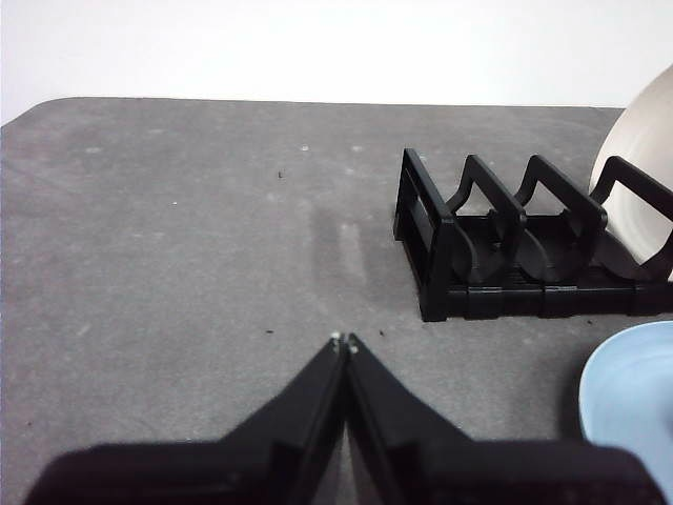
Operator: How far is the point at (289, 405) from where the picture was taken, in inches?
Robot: 3.6 in.
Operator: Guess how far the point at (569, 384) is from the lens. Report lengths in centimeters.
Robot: 28.3 cm.
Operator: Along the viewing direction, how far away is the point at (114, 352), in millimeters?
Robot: 281 mm.
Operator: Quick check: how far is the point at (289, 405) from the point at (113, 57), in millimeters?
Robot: 737 mm.
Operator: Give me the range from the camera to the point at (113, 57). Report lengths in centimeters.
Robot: 68.0 cm.
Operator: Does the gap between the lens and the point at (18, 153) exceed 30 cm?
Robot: Yes.
